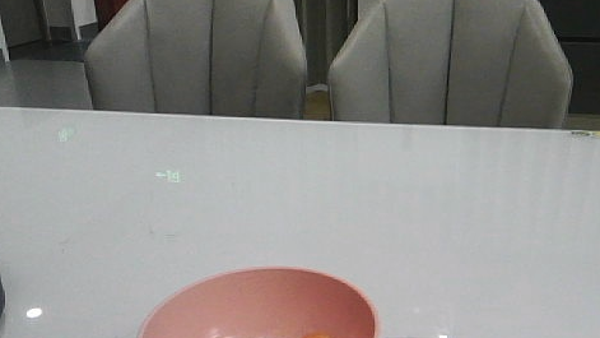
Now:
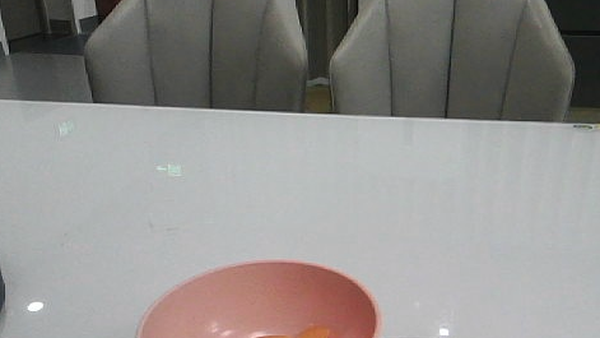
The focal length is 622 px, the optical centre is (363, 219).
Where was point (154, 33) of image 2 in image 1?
[154, 40]
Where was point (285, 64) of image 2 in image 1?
[285, 71]
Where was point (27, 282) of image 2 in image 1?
[27, 288]
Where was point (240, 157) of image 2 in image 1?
[239, 163]
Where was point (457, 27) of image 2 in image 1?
[456, 34]
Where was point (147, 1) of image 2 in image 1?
[147, 9]
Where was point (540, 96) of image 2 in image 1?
[539, 103]
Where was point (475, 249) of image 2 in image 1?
[474, 255]
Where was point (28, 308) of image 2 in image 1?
[28, 314]
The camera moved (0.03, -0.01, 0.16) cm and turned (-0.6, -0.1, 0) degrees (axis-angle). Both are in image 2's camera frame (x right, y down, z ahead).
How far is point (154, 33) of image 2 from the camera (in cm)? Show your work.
Match in image 1: (154, 40)
Lens distortion: small
Corrected for the turn = (154, 40) rotated by (0.6, 0.1, 0) degrees = (155, 33)
Disparity in x = 155 - 154 = 1 px, too small to triangulate
Depth by eye: about 127.5 cm
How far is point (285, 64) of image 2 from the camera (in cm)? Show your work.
Match in image 1: (285, 71)
Lens distortion: small
Corrected for the turn = (285, 71) rotated by (0.6, 0.1, 0) degrees = (286, 64)
Disparity in x = 286 - 285 = 1 px, too small to triangulate
Depth by eye: about 120.8 cm
